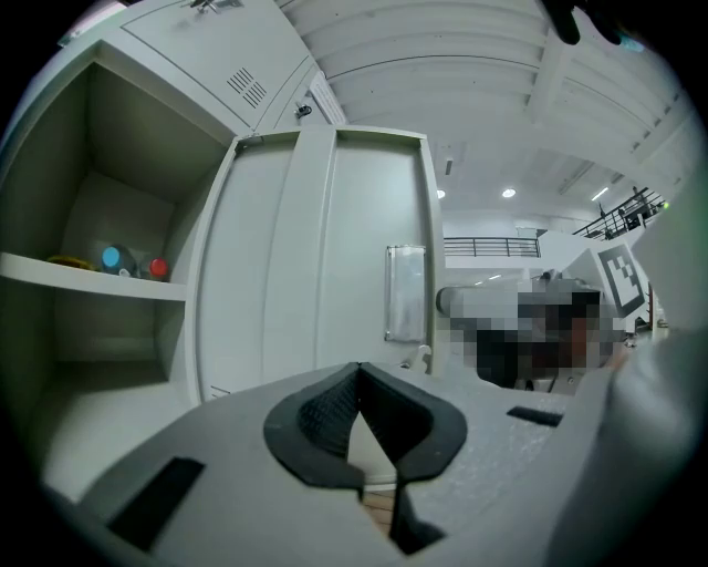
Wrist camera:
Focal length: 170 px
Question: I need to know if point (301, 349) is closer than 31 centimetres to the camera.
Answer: yes

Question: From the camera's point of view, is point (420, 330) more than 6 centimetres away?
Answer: yes

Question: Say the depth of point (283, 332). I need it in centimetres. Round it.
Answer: 14 centimetres

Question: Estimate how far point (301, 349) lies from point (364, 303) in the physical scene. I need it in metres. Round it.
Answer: 0.07 metres

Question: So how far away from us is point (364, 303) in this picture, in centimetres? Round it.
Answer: 15 centimetres

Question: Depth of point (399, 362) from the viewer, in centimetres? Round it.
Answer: 14 centimetres

